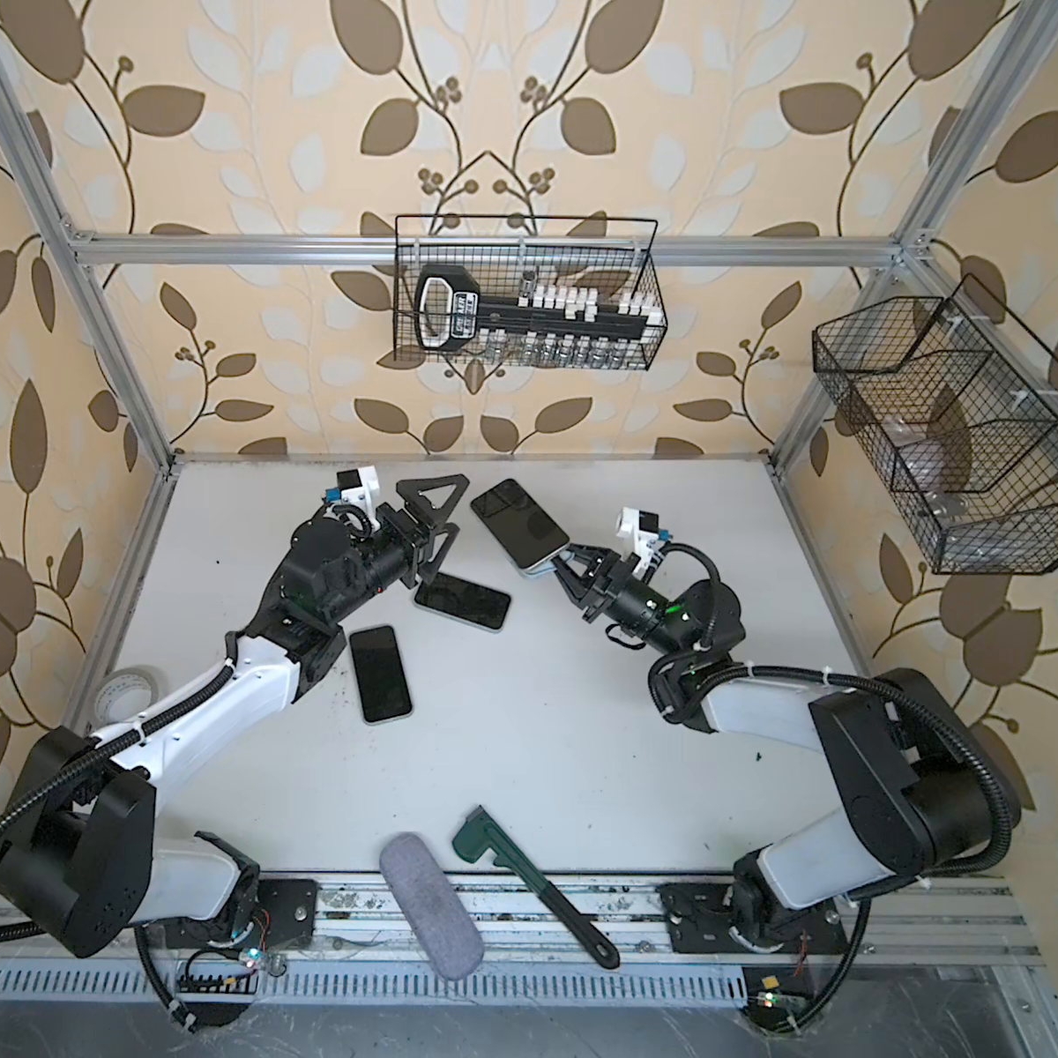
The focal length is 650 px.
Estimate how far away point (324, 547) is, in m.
0.60
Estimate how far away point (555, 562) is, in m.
0.77
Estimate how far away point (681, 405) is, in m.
1.16
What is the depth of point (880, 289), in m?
0.97
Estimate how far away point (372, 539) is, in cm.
69.2
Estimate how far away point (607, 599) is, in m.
0.72
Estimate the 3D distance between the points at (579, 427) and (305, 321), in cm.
52.3
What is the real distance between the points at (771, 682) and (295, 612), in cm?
45.7
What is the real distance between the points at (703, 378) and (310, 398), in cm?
68.6
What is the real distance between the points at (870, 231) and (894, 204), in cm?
4.1
